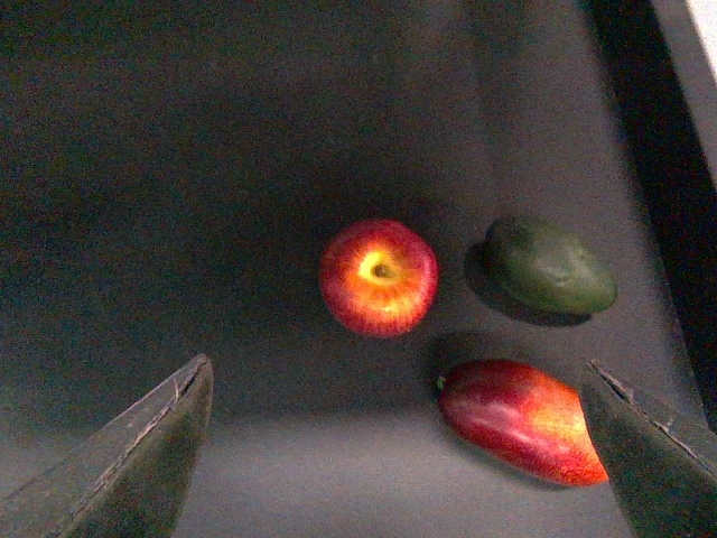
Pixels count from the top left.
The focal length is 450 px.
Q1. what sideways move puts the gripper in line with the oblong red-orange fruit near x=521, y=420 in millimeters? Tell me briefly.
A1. Probably 87 millimetres to the right.

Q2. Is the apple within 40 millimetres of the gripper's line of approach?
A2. nope

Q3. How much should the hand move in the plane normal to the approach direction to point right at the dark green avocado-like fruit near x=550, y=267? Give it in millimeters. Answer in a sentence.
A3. Shift 121 millimetres to the right and 76 millimetres down.

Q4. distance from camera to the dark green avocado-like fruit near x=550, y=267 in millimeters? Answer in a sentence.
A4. The depth is 300 millimetres.

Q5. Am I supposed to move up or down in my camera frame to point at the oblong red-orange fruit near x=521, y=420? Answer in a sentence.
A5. Move the hand down.

